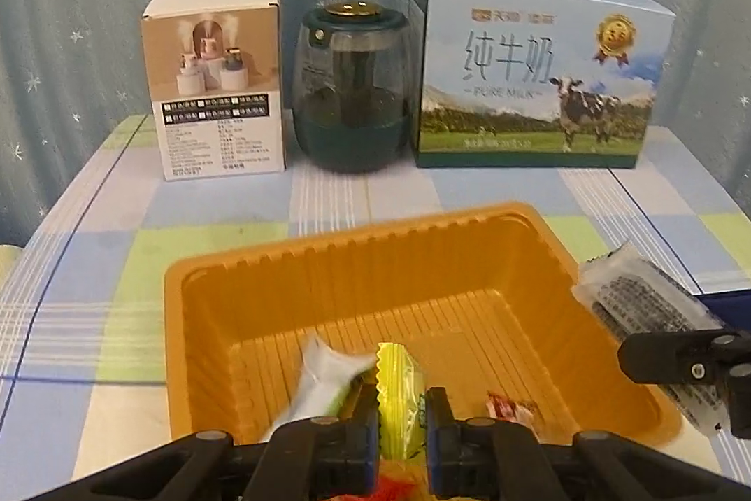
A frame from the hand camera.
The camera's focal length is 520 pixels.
The breadth of the dark green jar at (351, 57) is about 4.4 inches.
The orange tray at (472, 290) appears at a camera distance of 16.2 inches.
